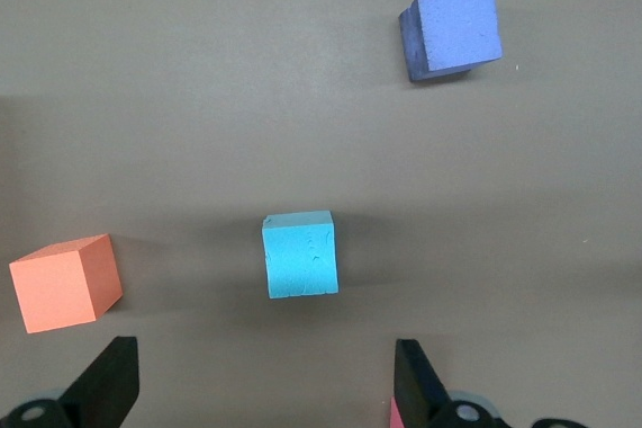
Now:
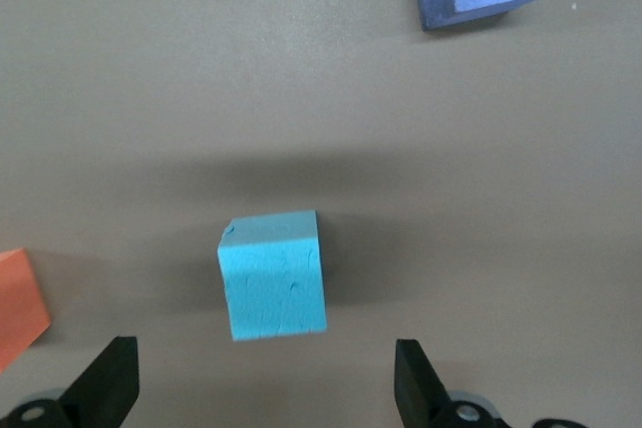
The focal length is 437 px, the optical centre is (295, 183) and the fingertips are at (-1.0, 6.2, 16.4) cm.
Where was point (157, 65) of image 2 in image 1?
[219, 101]
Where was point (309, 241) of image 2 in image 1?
[327, 226]
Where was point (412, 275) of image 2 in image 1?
[404, 261]
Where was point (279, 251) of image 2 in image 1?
[305, 232]
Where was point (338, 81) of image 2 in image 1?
[349, 116]
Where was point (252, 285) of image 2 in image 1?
[285, 257]
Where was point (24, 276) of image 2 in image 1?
[108, 254]
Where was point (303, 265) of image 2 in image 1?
[322, 243]
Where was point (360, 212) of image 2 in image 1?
[364, 212]
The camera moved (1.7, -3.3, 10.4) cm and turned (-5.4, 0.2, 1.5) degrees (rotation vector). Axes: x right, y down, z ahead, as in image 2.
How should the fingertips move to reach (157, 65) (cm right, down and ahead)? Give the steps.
Same point in image 1: (219, 101)
Lens distortion: small
Corrected for the turn = (219, 101) rotated by (5.4, -0.2, -1.5) degrees = (213, 60)
Shift in x = 213 − 157 = 56 px
Pixels from centre = 213 − 295 = -82 px
Depth = (focal length × move right − pixels from centre × move ahead) / shift = (437 × 1.7 − (-82) × 10.4) / 56 = (742.9 − (-852.8)) / 56 = 1595.7 / 56 = 28.5 cm
Right of the camera = (x − centre x) × depth / focal length = (157 − 295) × 28.5 / 437 = -9.0 cm
Down from the camera = (y − centre y) × depth / focal length = (65 − 183) × 28.5 / 437 = -7.7 cm
Offset = (right, down, depth) − fingertips = (-9.0, -7.7, 28.5) − (-1.0, 6.2, 16.4) = (-8.0, -13.9, 12.1) cm
Between the fingers? no
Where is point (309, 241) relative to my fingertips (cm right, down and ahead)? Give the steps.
Same point in image 1: (327, 226)
Lens distortion: small
Corrected for the turn = (327, 226) rotated by (5.4, -0.2, -1.5) degrees = (326, 184)
Shift in y = 184 − 241 = -57 px
Pixels from centre = 184 − 183 = 1 px
Depth = (focal length × move down − pixels from centre × move ahead) / shift = (437 × (-3.3) − 1 × 10.4) / (-57) = (-1442.1 − 10.4) / (-57) = -1452.5 / (-57) = 25.5 cm
Right of the camera = (x − centre x) × depth / focal length = (309 − 295) × 25.5 / 437 = 0.8 cm
Down from the camera = (y − centre y) × depth / focal length = (241 − 183) × 25.5 / 437 = 3.4 cm
Offset = (right, down, depth) − fingertips = (0.8, 3.4, 25.5) − (-1.0, 6.2, 16.4) = (1.8, -2.8, 9.1) cm
Between the fingers? no
